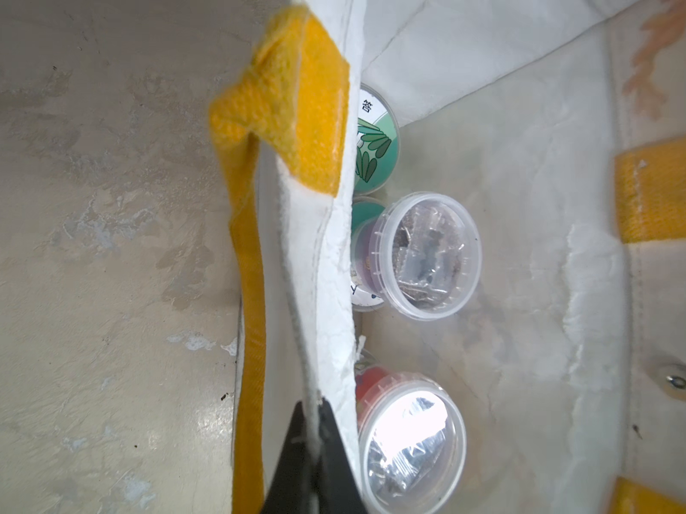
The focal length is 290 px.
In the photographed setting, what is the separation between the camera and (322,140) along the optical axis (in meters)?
0.077

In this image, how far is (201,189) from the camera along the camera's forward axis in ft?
0.834

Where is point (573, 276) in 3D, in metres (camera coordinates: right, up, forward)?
(0.122, -0.009, 0.168)

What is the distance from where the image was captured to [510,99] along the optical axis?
0.171m

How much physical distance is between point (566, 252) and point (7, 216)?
1.262ft

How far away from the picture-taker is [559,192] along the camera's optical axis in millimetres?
165

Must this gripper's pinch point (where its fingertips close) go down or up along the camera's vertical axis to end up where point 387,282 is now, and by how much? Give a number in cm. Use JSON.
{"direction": "up", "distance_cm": 3.5}

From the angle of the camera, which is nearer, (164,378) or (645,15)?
(645,15)

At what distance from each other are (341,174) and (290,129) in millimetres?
26

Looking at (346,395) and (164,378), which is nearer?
(346,395)

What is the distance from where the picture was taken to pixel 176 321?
0.245 metres

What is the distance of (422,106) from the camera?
8.18 inches

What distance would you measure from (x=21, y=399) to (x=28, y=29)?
278 mm

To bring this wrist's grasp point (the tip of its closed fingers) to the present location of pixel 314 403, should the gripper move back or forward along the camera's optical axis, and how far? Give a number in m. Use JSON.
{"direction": "back", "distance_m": 0.018}

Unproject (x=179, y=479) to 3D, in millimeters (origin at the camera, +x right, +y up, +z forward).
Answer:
(-147, -186, 246)

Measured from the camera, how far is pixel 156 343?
239mm

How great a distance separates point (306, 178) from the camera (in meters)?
0.075

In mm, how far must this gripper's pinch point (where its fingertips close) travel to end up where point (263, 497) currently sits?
44

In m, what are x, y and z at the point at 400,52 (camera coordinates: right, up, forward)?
(0.031, 0.107, 0.162)

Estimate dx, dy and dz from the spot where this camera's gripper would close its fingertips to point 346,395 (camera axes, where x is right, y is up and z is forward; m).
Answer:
(0.010, 0.005, 0.003)

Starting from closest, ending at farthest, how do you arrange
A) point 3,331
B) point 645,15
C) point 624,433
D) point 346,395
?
point 346,395 < point 645,15 < point 624,433 < point 3,331

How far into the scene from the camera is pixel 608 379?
0.537ft

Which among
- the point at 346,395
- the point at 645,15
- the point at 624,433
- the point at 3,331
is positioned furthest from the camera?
the point at 3,331

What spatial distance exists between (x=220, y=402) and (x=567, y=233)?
0.945 feet

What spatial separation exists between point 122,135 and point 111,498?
0.288 m

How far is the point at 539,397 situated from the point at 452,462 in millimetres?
65

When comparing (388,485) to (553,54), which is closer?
(553,54)
